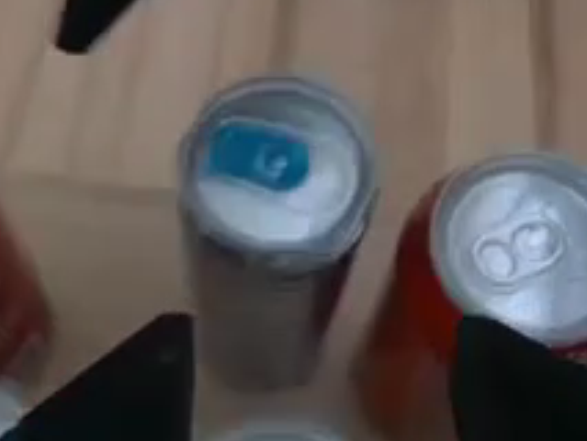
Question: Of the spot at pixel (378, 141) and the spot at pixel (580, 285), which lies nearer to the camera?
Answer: The spot at pixel (580, 285).

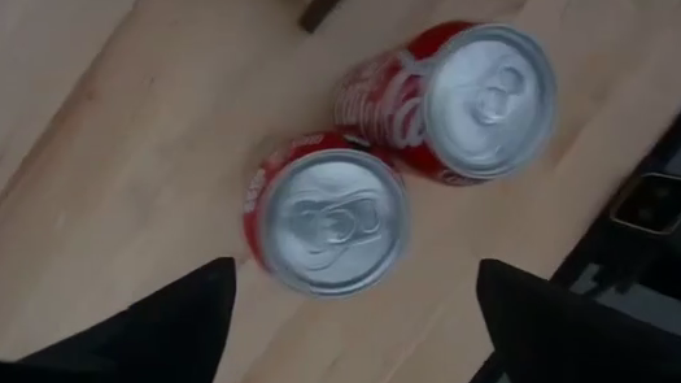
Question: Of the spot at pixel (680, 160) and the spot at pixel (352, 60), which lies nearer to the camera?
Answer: The spot at pixel (352, 60).

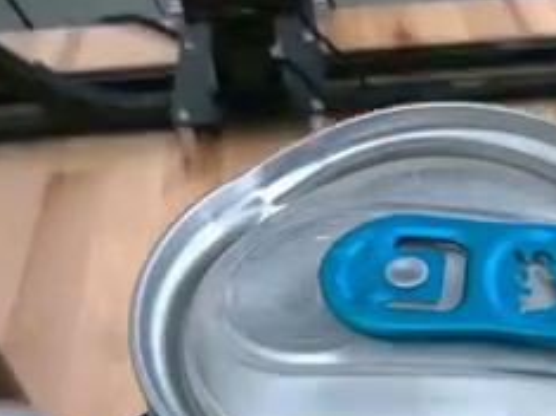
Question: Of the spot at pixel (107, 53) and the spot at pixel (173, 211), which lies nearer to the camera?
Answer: The spot at pixel (173, 211).

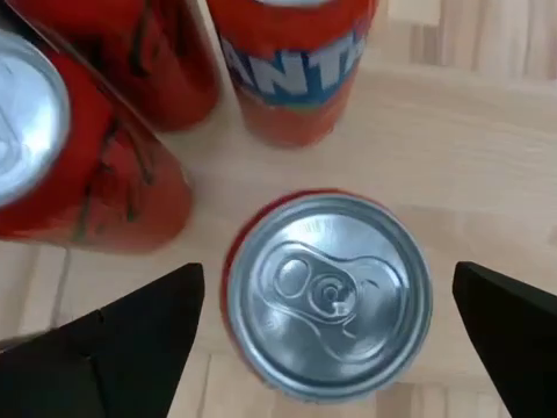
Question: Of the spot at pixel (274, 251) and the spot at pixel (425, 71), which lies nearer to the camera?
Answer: The spot at pixel (274, 251).

